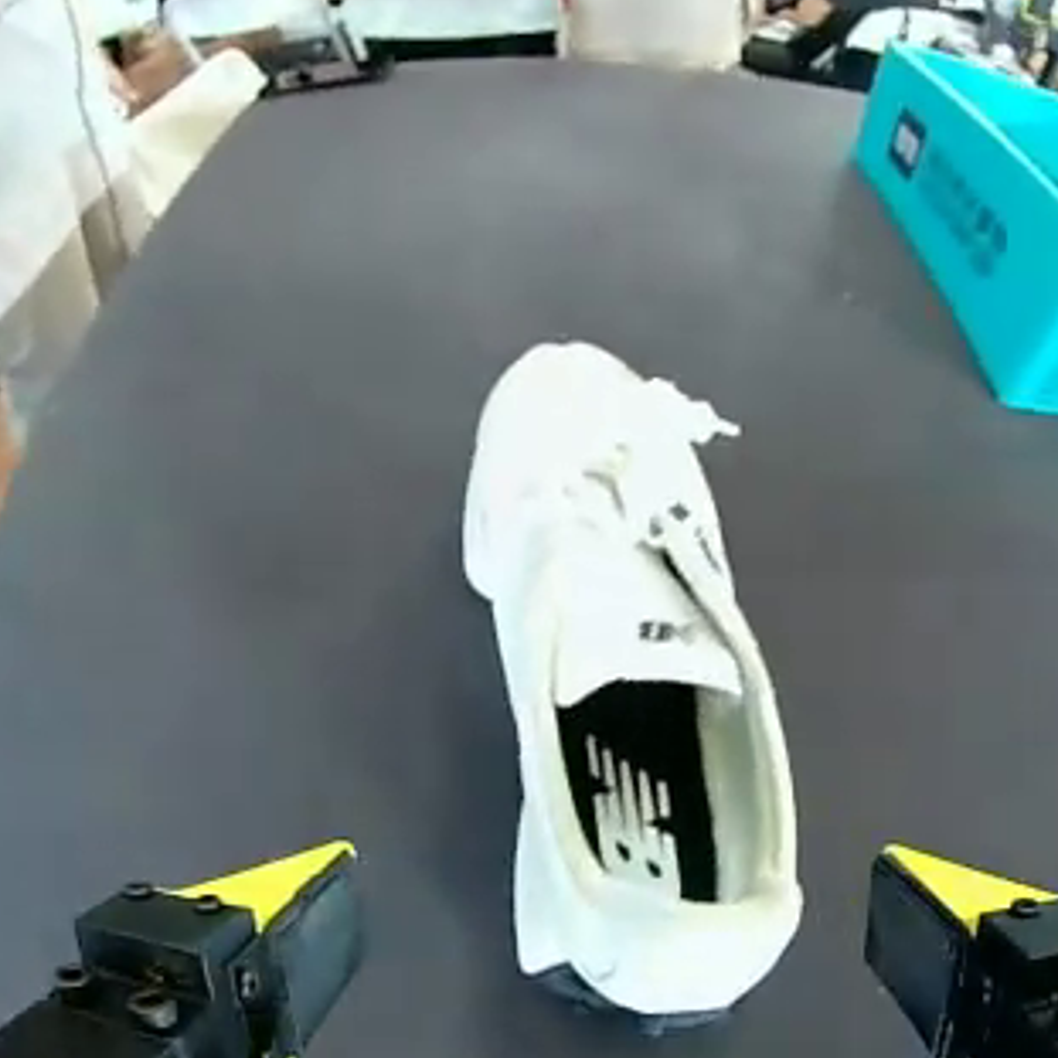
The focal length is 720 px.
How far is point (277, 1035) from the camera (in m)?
0.08
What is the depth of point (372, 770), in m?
0.27
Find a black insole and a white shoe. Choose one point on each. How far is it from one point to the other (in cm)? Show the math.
Black insole: at (634, 729), depth ≈ 24.8 cm
White shoe: at (658, 824), depth ≈ 23.6 cm
Offset in the image plane ≈ 3.2 cm
Depth offset = 24.8 − 23.6 = 1.2 cm
Total distance = √(offset in the image plane² + depth offset²) = √(3.2² + 1.2²) = 3.4 cm
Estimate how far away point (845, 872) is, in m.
0.27
